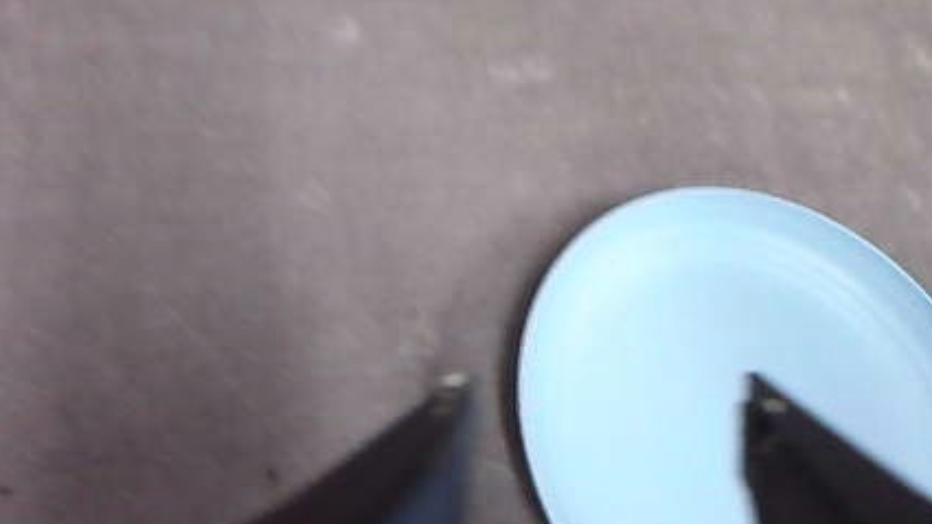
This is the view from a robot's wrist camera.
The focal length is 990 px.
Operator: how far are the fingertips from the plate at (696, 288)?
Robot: ~28.3 cm.
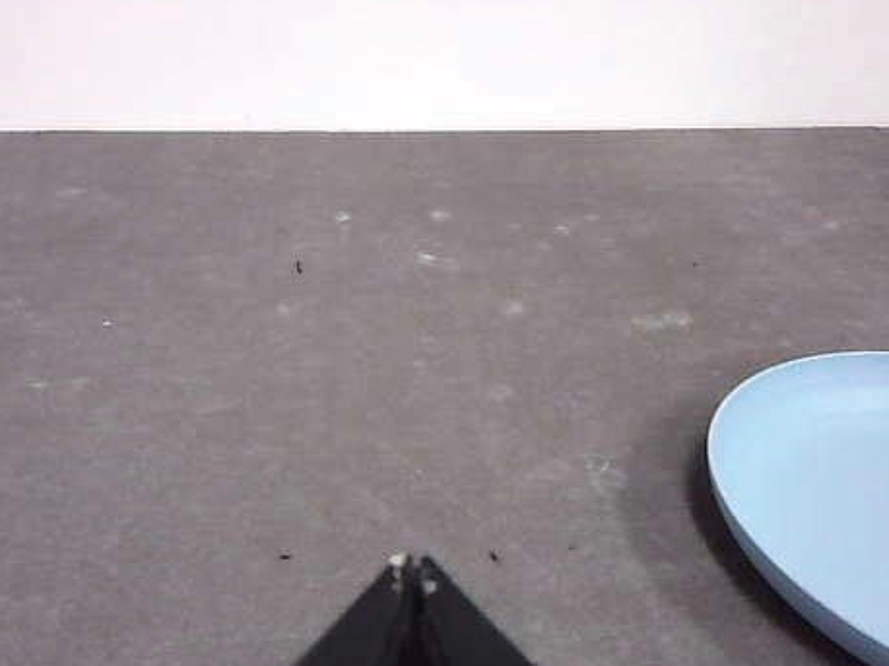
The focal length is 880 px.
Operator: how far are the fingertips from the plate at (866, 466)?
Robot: ~28.8 cm.
